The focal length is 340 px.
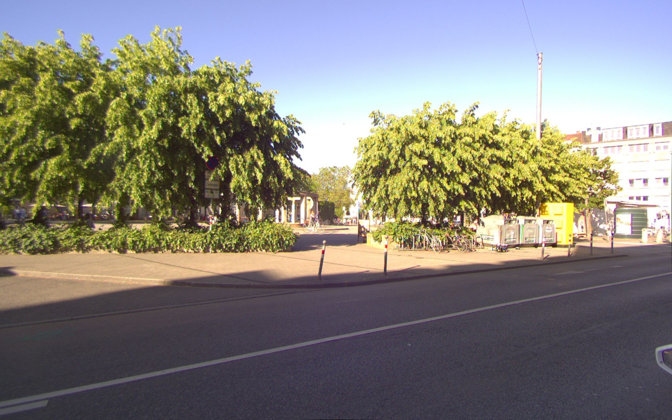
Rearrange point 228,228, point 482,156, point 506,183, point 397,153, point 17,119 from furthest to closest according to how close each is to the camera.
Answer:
point 506,183
point 482,156
point 397,153
point 228,228
point 17,119

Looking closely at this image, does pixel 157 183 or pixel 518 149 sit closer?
pixel 157 183

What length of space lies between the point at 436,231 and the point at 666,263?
8.21 metres

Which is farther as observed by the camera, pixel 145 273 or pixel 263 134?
pixel 263 134

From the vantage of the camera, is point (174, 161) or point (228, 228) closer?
point (174, 161)

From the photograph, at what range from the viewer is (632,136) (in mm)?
65596

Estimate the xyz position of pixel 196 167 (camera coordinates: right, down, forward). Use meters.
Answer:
(-5.46, -1.66, 13.24)

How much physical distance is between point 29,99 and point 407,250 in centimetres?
1433

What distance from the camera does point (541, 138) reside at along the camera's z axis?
20.3 meters

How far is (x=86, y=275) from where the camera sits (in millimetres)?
8523

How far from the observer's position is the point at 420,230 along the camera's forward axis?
16231mm

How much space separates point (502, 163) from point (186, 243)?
52.5 ft

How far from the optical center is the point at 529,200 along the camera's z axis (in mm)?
19573

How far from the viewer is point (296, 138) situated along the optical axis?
14875 millimetres

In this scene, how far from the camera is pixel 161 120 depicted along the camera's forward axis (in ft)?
40.0

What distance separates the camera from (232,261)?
426 inches

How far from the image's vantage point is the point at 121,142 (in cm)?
1157

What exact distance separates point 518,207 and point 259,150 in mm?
15084

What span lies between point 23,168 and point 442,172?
650 inches

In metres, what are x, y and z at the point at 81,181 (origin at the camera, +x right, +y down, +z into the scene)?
(-8.77, -1.03, 11.75)

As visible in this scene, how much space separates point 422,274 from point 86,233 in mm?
11748

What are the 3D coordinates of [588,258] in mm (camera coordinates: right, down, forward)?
(10270, 1801, 14183)

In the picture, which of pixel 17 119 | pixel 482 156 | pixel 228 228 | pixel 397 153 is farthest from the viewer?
pixel 482 156
